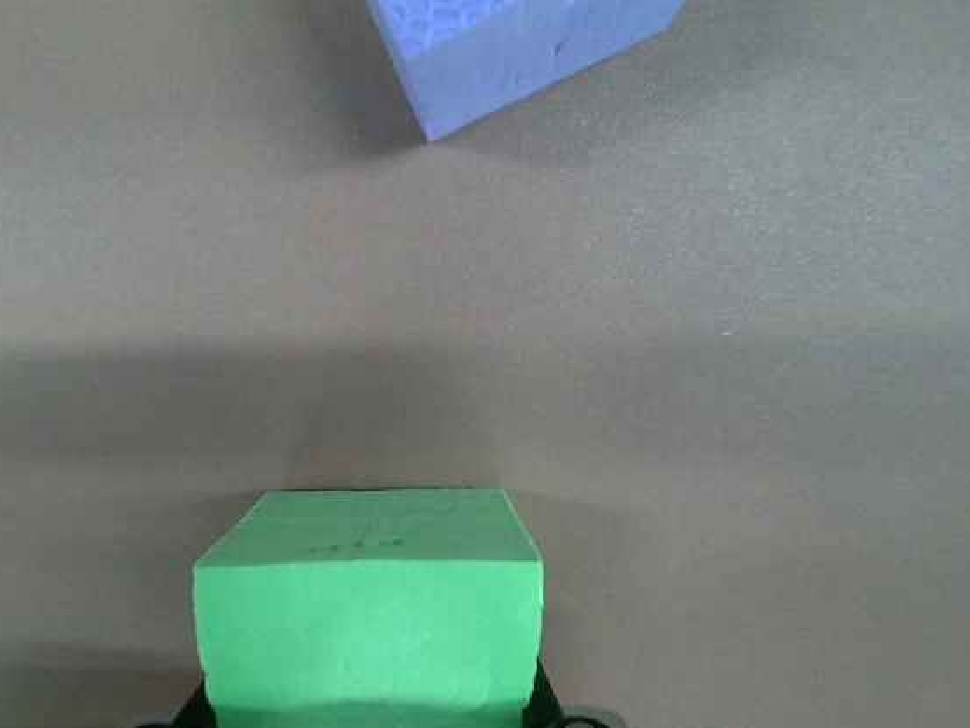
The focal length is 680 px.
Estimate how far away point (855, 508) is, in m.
0.17
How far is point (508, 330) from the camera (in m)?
0.17
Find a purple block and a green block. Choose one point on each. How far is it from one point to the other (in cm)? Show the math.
Purple block: pixel (468, 56), depth ≈ 11.4 cm
Green block: pixel (368, 620), depth ≈ 11.5 cm
Gap across the image ≈ 9.7 cm
Depth gap = 11.5 − 11.4 = 0.1 cm
Straight-line distance = √(gap across the image² + depth gap²) = √(9.7² + 0.1²) = 9.7 cm
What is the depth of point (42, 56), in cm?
16.6
